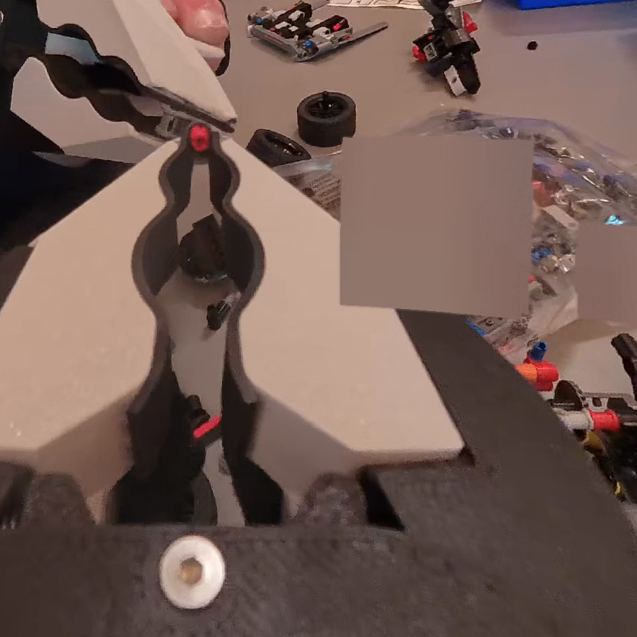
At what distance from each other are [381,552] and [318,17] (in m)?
0.580

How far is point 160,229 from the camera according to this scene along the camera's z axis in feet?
0.314

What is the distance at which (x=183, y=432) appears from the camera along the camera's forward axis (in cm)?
26.6

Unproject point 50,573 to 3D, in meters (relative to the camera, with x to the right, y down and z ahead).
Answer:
(-0.025, 0.023, 0.052)

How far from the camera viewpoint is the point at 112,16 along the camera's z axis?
0.144 m

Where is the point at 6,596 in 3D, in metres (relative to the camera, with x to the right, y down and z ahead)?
(-0.028, 0.024, 0.050)

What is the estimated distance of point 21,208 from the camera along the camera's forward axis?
0.358 metres

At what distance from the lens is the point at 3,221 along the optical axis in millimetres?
398

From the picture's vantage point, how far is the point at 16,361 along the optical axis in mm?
70

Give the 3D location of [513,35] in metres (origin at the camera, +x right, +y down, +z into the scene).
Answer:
(0.169, -0.250, 0.485)

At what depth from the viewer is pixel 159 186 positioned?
0.103 meters

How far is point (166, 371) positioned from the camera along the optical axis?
0.075 metres

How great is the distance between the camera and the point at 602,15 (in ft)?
1.621
